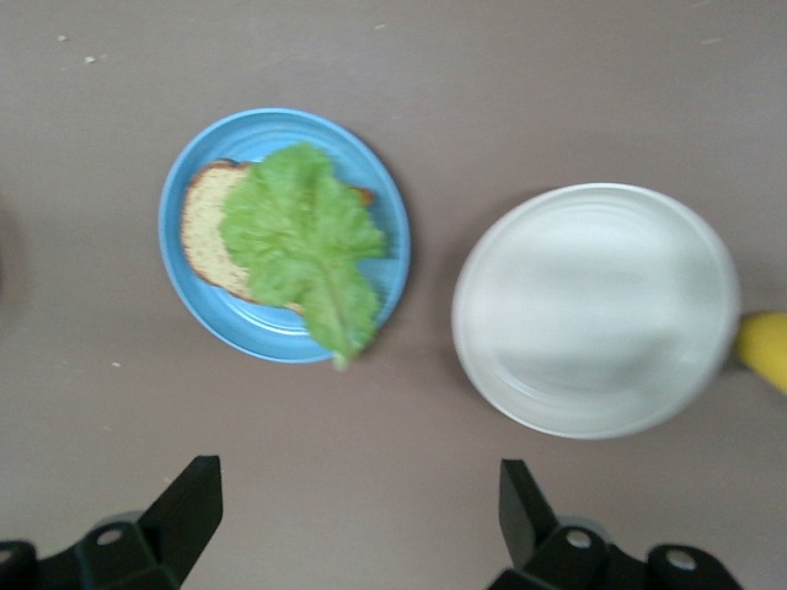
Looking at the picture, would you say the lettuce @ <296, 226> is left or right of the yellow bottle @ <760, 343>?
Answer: left
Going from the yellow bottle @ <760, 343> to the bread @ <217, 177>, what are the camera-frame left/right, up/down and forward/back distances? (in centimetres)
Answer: left: 39.4 / up: 12.4 / forward: 2.7
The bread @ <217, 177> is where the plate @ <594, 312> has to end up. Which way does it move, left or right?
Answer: left
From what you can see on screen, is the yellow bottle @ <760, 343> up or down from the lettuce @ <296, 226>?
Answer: down
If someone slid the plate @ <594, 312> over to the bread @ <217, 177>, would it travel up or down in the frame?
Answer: up
